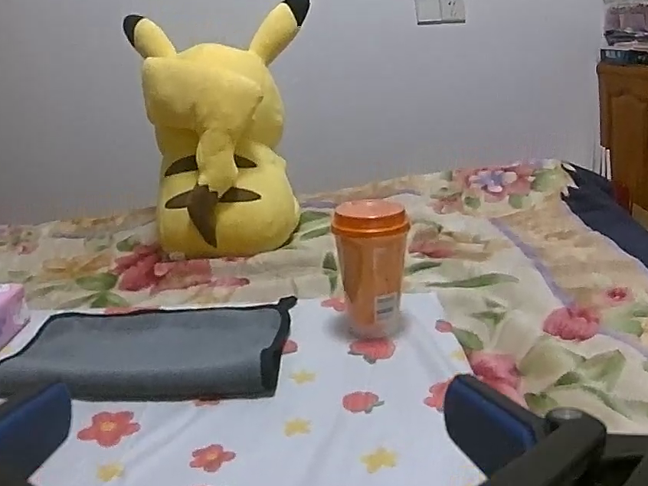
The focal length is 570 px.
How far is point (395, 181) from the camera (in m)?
1.16
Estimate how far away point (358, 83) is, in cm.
180.3
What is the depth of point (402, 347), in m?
0.56
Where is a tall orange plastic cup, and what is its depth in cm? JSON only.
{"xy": [371, 230], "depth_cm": 54.2}
